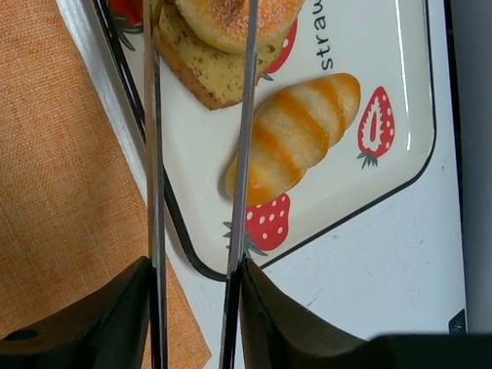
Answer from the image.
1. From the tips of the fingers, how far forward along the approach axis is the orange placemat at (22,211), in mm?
About 59mm
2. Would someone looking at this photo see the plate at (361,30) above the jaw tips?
Yes
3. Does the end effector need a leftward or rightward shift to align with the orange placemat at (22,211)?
Left
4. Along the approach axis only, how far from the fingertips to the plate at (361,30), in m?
About 0.231m
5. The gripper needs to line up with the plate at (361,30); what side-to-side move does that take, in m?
Right: 0.126m
